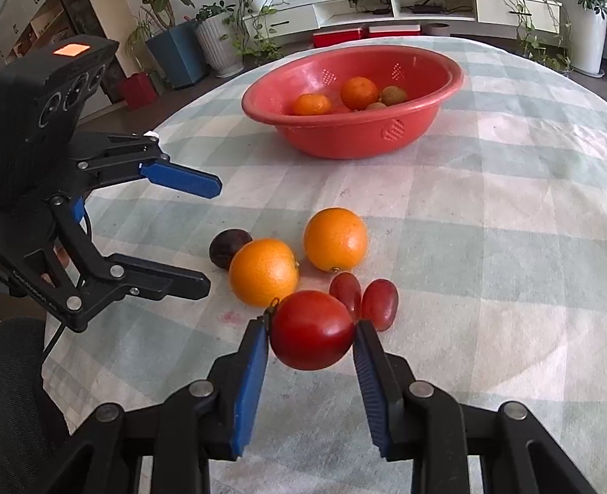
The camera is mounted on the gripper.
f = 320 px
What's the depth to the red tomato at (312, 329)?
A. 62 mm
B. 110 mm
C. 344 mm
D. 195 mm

B

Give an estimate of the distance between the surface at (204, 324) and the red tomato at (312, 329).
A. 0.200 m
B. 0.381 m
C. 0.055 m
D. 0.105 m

D

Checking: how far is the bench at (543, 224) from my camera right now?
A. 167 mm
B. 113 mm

A

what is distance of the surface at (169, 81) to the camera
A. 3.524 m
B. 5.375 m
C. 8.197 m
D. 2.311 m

D

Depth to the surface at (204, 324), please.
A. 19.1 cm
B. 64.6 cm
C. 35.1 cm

A

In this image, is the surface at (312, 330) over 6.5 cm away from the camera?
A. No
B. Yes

B

